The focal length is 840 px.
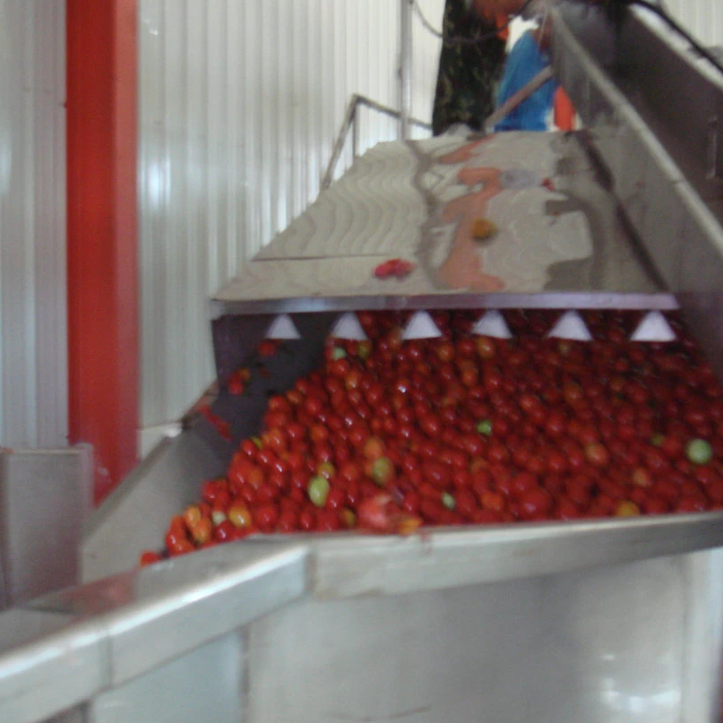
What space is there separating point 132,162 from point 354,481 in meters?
2.62

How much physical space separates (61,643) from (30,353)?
3.42m

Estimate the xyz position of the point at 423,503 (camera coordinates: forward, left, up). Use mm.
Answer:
(2271, -168, -385)

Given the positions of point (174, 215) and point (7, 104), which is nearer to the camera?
point (7, 104)

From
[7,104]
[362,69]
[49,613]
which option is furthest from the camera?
[362,69]

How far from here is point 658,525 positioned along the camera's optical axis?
1637mm

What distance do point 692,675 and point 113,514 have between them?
4.93 ft

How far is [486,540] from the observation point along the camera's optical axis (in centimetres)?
144

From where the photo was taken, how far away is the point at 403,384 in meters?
2.81

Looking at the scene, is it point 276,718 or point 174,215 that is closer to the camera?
point 276,718

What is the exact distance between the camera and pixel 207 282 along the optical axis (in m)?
5.25

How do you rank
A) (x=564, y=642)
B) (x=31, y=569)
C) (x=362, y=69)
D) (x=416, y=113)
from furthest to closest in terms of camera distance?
(x=416, y=113) → (x=362, y=69) → (x=31, y=569) → (x=564, y=642)

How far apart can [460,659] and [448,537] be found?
0.24 metres

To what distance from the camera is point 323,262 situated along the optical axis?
2.55m

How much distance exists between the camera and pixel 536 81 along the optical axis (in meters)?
4.69

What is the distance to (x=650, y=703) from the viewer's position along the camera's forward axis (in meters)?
1.73

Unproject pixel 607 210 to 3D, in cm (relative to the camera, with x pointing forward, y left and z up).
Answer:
(269, -79, 49)

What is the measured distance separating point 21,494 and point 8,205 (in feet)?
6.41

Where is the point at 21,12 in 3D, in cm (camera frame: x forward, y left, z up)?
(394, 161, 165)

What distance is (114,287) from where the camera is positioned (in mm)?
4233

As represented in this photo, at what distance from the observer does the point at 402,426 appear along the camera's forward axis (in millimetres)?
2690

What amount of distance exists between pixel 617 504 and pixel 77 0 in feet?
12.0
